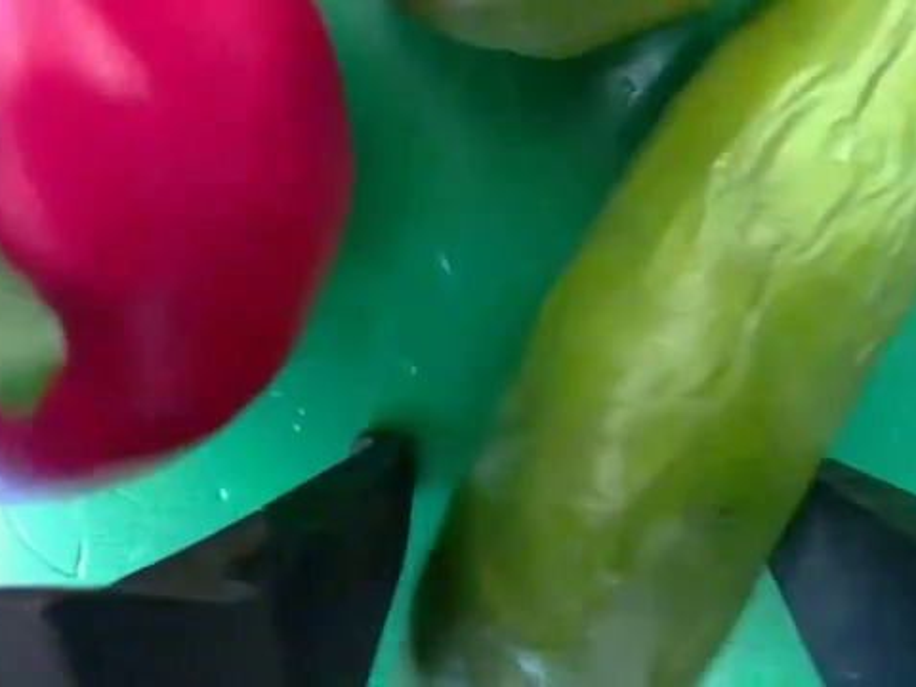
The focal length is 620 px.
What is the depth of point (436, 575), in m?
0.09
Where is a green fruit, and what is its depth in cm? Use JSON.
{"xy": [815, 174], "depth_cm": 6.0}
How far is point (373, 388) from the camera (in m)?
0.10
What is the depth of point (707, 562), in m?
0.07
